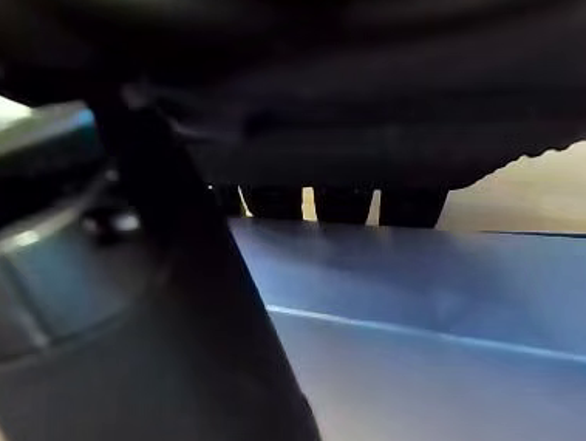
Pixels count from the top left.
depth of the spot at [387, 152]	0.07 m
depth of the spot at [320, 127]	0.06 m
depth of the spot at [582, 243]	0.08 m
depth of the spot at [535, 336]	0.07 m
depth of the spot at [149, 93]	0.06 m
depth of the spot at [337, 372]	0.10 m
